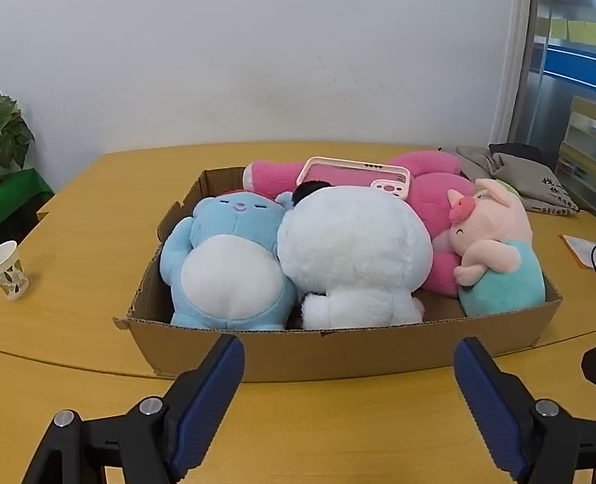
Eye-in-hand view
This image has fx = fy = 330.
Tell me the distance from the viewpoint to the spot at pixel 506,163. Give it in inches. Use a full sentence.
The z-distance from the camera to the spot at pixel 506,163 is 25 inches.
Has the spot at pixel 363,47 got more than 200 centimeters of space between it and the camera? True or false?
false
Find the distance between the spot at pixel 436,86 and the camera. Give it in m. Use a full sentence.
Measured from the camera, the spot at pixel 436,86 is 0.85 meters away.
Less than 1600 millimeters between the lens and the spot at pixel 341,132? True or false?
true
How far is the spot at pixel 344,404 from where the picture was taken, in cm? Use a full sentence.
The spot at pixel 344,404 has a depth from the camera of 28 centimeters.
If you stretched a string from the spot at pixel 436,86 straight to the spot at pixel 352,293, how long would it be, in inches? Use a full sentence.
The spot at pixel 352,293 lies at a distance from the spot at pixel 436,86 of about 33 inches.
